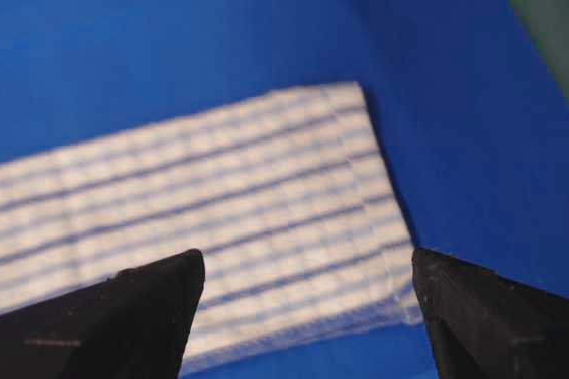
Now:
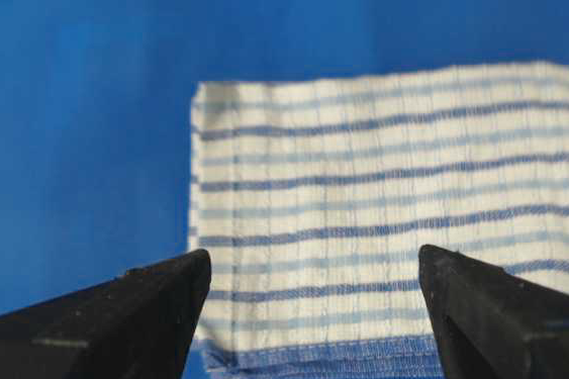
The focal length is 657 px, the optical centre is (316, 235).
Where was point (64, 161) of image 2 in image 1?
out of view
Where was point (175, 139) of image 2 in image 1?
out of view
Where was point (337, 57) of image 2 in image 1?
out of view
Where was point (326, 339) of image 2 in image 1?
out of view
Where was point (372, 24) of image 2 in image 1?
out of view
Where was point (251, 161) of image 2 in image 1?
out of view
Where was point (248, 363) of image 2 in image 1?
out of view
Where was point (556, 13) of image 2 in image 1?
[10, 136]
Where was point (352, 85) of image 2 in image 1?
out of view
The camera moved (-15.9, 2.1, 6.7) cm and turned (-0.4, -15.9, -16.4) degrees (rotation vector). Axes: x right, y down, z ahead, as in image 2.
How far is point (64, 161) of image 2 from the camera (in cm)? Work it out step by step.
Same point in image 1: out of view, so can't triangulate
Depth by eye: about 34.0 cm
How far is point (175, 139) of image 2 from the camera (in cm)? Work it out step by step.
Same point in image 1: out of view, so can't triangulate
Depth by eye: about 33.3 cm
